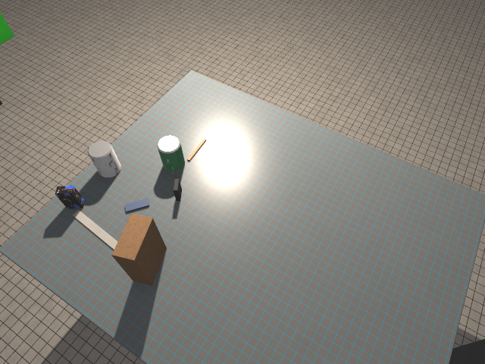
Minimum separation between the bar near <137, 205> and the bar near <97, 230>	8.3 centimeters
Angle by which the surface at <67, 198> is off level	90°
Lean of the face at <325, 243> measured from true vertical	90°
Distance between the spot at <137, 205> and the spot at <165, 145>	21.0 centimeters
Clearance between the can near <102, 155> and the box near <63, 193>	9.8 centimeters
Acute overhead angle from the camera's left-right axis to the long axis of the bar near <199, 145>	61°
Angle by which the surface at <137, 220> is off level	0°
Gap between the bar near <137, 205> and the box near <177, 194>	8.5 centimeters
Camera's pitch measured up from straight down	34°
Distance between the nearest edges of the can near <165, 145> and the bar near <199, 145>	0.9 centimeters
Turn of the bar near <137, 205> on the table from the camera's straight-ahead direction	71°
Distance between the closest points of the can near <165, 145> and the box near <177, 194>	6.8 centimeters
